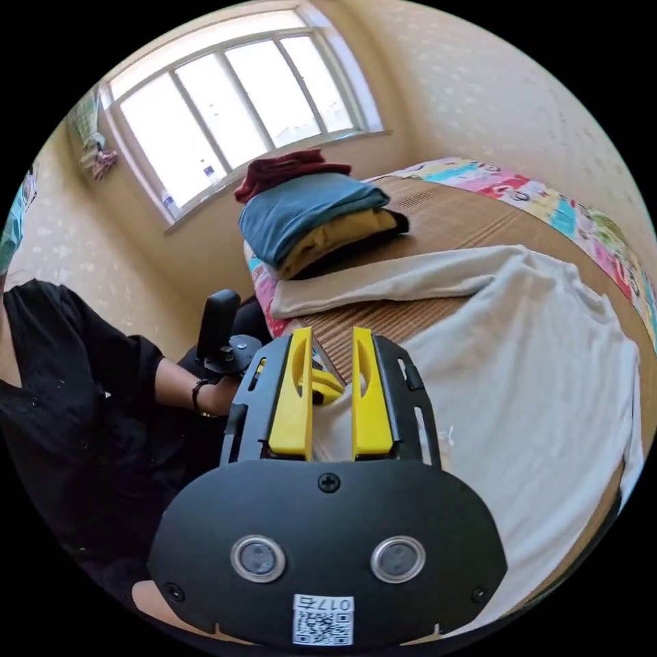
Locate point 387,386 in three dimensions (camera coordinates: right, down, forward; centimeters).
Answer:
(2.6, 2.3, 8.0)

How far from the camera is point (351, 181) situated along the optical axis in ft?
1.353

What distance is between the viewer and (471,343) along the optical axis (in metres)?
0.230

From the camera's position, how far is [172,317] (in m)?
1.027

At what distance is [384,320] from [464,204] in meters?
0.603

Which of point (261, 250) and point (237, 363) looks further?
point (261, 250)

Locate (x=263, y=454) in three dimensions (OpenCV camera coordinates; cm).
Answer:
(-2.2, 4.1, 5.7)

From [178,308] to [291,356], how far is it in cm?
150.3

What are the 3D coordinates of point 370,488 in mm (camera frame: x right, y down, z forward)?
(12, 42, 42)

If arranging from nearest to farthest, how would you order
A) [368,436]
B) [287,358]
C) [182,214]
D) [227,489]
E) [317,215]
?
[227,489]
[368,436]
[287,358]
[317,215]
[182,214]

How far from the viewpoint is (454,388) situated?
212mm

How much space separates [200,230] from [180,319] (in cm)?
66.0

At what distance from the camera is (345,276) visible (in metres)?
0.382

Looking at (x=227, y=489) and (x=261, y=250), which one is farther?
(x=261, y=250)

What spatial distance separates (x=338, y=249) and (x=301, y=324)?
0.202m

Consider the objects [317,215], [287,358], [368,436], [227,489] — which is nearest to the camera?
[227,489]

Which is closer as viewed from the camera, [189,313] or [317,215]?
[317,215]

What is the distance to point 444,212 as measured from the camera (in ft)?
1.542

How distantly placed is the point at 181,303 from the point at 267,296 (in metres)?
1.199

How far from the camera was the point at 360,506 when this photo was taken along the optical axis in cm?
3.8

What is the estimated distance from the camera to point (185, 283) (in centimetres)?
125.0

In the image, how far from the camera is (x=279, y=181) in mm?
448

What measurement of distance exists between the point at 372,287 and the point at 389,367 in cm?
26.1
